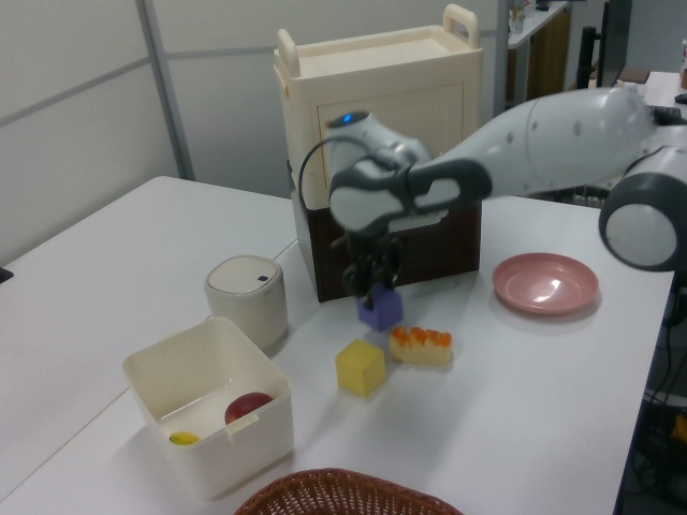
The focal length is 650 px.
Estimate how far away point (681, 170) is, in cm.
64.5
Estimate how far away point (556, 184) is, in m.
0.752
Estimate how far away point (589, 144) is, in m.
0.693
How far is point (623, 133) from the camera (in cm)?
67.9
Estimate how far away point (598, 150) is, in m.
0.691
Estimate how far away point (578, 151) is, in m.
0.704
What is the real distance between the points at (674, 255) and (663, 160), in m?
0.102
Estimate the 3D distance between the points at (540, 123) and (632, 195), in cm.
14.2
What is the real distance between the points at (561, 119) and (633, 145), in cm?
7.9
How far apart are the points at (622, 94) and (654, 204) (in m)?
0.139
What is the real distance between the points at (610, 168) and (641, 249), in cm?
10.8
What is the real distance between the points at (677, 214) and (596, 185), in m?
0.136
